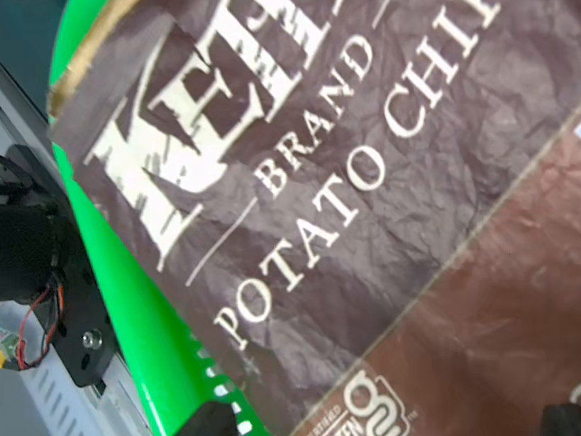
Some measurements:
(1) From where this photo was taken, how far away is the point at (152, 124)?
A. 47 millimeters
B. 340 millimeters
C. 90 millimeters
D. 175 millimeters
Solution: D
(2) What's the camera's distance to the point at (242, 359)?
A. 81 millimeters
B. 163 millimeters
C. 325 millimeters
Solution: B
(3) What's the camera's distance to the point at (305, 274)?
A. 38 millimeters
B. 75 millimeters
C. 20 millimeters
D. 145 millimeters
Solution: D
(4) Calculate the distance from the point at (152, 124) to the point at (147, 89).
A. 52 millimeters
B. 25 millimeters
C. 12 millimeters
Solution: C
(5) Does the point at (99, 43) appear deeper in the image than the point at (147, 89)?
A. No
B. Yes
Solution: B
